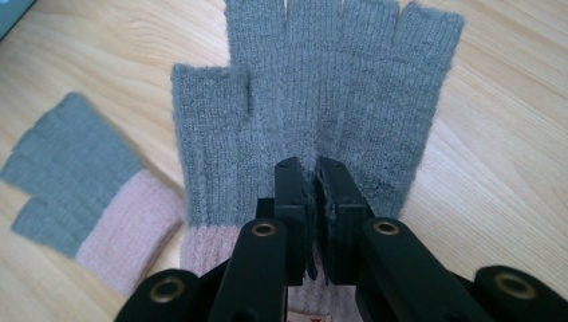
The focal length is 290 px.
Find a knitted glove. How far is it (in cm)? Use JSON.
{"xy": [101, 211], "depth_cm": 21.6}
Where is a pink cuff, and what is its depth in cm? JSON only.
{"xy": [141, 218], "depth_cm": 21.4}
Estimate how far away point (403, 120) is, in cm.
11.2
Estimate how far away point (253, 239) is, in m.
0.066
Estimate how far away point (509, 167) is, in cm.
21.7
